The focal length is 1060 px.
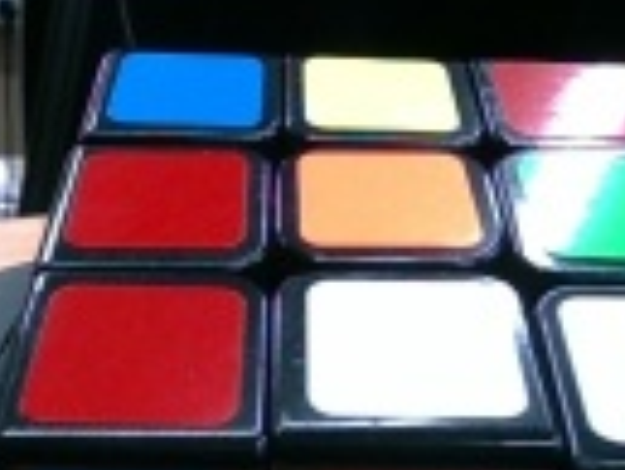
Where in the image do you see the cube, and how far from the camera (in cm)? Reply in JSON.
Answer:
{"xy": [409, 448], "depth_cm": 7.4}

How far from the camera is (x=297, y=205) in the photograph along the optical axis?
0.095 metres

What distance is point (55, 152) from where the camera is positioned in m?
1.563

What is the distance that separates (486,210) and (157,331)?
0.033 metres

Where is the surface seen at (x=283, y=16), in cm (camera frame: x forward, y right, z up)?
(147.5, -4.2, 29.6)

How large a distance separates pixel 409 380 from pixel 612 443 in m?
0.015

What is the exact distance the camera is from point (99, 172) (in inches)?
3.86

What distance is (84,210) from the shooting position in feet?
0.306

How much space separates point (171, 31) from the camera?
1.539 m

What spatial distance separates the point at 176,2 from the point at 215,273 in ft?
4.896

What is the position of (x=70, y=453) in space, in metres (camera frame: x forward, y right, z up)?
(0.073, -0.017, -0.016)

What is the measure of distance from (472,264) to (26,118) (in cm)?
160.9

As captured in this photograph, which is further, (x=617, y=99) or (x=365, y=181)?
(x=617, y=99)

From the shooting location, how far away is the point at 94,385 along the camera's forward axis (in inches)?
3.04

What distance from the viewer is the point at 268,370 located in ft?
0.261

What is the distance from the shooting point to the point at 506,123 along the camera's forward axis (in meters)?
0.112
